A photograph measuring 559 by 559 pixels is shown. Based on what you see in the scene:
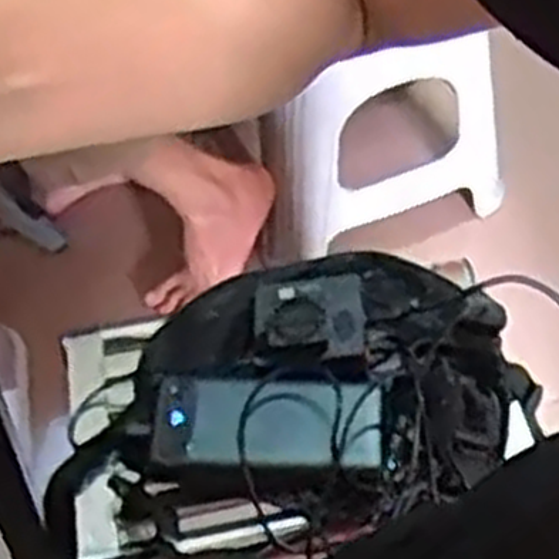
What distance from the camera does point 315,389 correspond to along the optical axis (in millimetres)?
762

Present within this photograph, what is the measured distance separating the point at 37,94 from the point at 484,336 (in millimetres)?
513

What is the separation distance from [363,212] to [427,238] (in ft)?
0.32

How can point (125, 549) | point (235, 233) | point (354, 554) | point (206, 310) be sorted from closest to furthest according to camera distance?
point (354, 554) < point (125, 549) < point (206, 310) < point (235, 233)

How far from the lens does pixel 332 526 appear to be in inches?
28.97

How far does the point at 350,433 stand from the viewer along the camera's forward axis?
2.466 ft

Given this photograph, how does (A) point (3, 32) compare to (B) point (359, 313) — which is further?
(B) point (359, 313)

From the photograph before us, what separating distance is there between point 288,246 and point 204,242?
0.303 ft

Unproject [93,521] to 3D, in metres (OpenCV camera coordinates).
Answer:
(-0.117, 0.153, 0.757)

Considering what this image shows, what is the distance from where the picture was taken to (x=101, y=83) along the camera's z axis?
0.31m

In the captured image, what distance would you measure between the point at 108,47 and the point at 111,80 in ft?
0.04

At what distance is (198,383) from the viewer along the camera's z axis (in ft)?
2.54

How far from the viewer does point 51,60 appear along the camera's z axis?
28.7cm

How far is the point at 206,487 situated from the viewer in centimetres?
75.9

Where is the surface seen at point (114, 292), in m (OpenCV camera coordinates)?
(-0.170, 0.012, 1.206)

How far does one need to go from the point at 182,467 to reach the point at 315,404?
9.4 centimetres

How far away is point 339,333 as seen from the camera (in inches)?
30.83

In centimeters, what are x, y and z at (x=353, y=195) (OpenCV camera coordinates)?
(7.8, -8.9, 119.4)

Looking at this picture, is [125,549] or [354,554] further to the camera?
[125,549]

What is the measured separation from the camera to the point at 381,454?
74.9 cm

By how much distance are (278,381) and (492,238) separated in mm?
577

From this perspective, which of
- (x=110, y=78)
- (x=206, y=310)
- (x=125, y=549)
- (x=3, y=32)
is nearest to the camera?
(x=3, y=32)

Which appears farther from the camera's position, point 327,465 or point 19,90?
point 327,465
